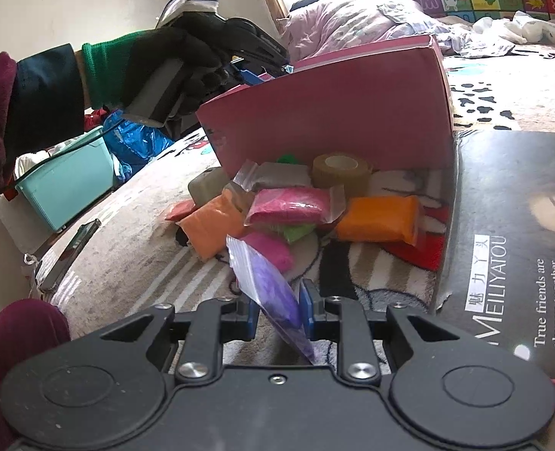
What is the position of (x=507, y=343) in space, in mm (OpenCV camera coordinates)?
(82, 43, 70)

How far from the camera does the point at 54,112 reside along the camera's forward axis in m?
0.18

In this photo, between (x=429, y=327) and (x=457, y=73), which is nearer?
(x=429, y=327)

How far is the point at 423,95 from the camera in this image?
181 millimetres

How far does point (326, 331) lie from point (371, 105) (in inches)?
7.44

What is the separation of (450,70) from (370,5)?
2.520 feet

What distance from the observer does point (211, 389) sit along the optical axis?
51mm

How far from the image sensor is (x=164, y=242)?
0.29m

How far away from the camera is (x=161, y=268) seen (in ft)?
0.83

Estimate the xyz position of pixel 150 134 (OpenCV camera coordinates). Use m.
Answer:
(-0.642, -0.456, 1.285)

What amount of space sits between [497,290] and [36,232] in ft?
5.43

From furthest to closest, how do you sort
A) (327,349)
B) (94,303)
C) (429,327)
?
(94,303)
(327,349)
(429,327)

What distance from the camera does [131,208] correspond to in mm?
443

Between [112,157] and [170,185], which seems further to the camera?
[112,157]

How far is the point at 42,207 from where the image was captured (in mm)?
898

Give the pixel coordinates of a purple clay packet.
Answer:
(273, 292)

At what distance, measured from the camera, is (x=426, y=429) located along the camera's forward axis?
0.119ft

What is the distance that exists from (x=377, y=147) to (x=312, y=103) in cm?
6.8
